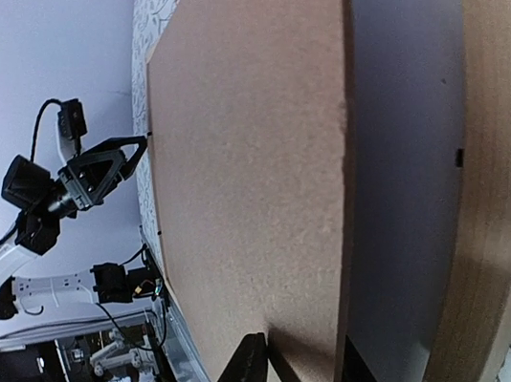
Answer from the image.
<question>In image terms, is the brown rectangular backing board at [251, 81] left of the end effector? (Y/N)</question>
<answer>Y</answer>
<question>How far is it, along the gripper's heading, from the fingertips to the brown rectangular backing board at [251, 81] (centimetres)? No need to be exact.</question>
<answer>4</answer>
